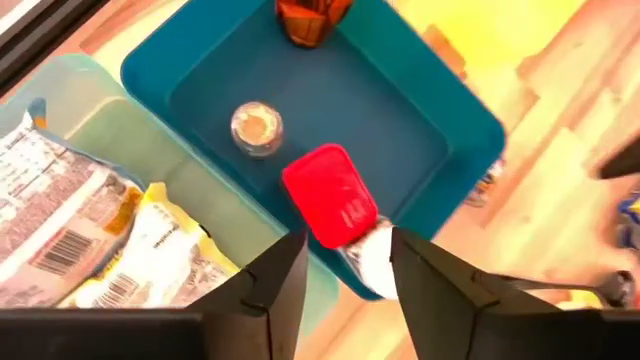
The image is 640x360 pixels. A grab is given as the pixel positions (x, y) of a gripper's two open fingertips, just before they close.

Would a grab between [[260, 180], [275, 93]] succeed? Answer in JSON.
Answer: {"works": true}

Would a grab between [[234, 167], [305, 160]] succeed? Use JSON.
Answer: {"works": false, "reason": "slips"}

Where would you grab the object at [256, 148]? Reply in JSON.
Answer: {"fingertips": [[220, 134], [293, 133]]}

